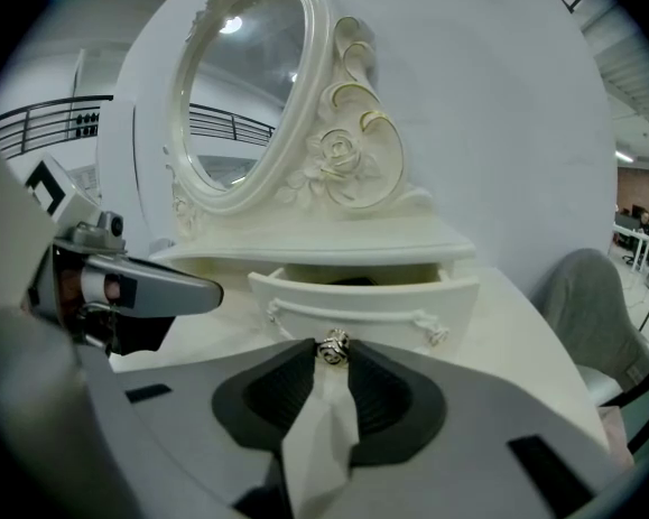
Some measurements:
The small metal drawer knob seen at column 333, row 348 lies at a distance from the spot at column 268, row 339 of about 4 inches.
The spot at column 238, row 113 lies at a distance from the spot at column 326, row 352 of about 210 inches.
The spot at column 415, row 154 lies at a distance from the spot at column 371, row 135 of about 3 inches.
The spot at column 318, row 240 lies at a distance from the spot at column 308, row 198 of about 5 inches.
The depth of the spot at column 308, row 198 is 10 inches.
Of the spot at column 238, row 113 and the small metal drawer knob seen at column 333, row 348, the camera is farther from the spot at column 238, row 113.
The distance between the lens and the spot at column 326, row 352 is 4 inches.
